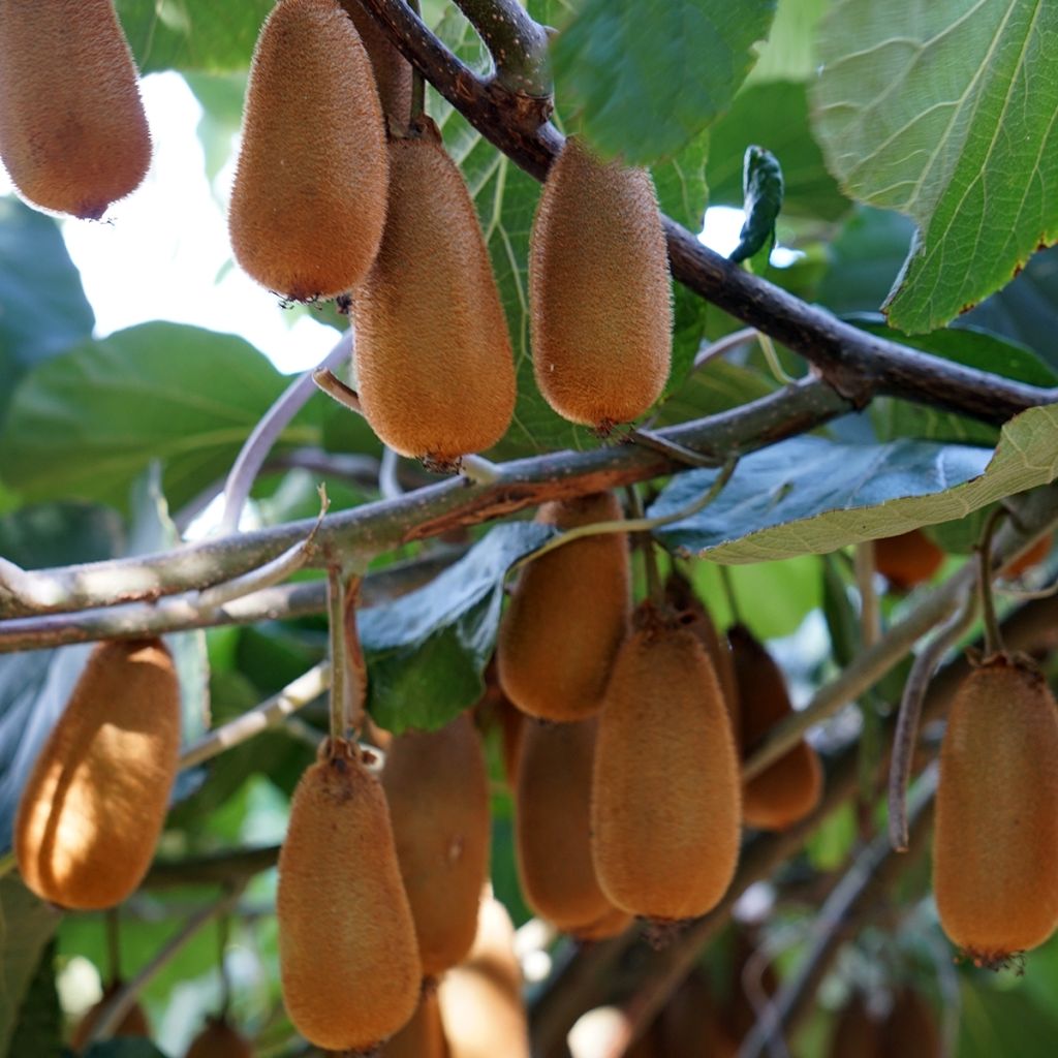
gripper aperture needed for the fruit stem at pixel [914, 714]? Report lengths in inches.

0.2 inches.

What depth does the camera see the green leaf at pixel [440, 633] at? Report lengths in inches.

22.1 inches.

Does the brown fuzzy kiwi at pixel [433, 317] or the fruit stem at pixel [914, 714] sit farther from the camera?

The fruit stem.

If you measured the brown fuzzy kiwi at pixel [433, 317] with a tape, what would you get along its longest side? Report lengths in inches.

2.6 inches.

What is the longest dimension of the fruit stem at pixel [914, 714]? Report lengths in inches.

2.6 inches.

